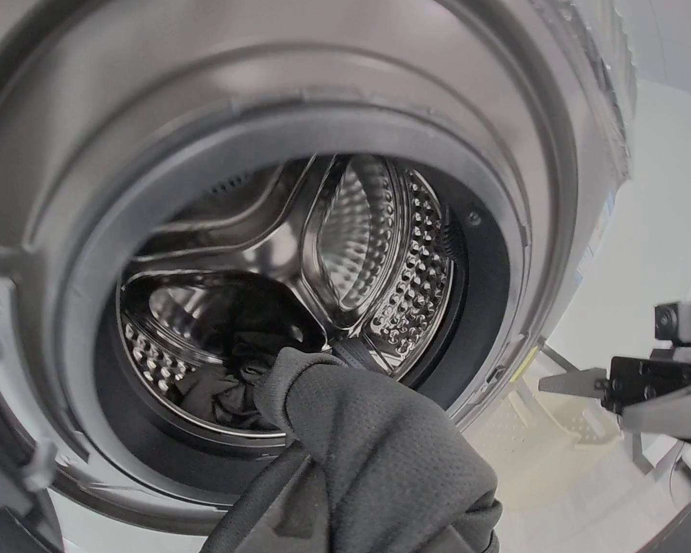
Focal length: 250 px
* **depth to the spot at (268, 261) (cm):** 38.1
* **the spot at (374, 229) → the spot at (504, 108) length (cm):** 37.0
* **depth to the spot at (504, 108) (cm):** 10.4
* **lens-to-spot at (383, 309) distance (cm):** 51.3
